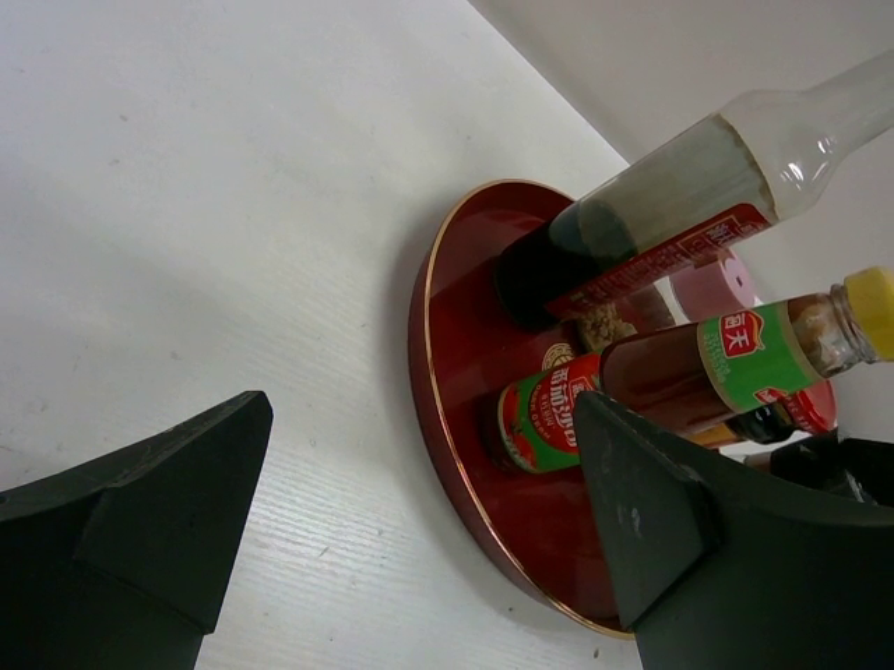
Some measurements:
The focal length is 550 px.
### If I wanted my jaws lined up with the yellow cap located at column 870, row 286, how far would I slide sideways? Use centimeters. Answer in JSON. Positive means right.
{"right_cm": 15.3}

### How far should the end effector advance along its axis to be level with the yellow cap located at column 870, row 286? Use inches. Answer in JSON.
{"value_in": 1.9}

